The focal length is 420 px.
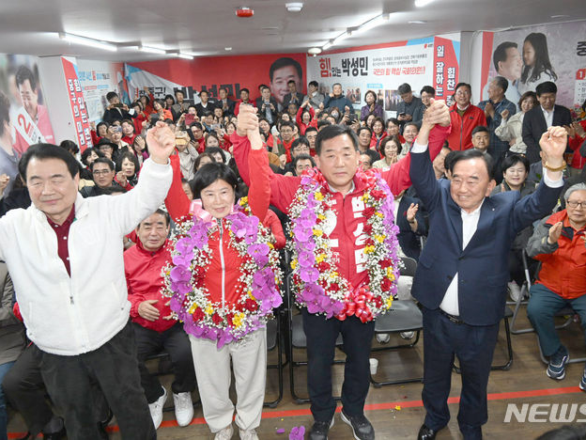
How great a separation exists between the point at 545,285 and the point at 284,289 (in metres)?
2.27

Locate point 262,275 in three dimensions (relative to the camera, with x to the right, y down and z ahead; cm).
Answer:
(-19, 34, 259)

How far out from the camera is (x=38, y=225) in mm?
2051

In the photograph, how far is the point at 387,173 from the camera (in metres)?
2.74

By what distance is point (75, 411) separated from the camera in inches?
88.1

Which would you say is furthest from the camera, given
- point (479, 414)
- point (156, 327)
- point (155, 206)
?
point (156, 327)

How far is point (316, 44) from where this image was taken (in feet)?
39.4

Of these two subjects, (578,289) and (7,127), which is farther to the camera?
(7,127)

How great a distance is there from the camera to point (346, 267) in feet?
8.29

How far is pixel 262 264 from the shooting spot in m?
2.60

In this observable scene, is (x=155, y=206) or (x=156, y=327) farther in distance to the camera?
(x=156, y=327)

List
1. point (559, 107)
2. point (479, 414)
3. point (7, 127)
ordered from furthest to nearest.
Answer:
1. point (7, 127)
2. point (559, 107)
3. point (479, 414)

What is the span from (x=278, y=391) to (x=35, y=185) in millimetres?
2374

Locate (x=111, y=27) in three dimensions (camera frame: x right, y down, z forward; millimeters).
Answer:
(-2718, -2880, 6386)

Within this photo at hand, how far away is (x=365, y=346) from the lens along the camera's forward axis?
263 cm

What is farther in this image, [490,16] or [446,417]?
[490,16]

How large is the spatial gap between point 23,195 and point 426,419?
196 inches

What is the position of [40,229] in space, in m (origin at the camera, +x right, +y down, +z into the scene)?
(-1.20, 0.05, 2.05)

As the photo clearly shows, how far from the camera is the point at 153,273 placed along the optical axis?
320 centimetres

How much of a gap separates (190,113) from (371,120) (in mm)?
5929

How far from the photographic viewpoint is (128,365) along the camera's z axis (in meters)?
2.29

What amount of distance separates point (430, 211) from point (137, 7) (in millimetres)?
4198

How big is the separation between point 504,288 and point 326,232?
1106mm
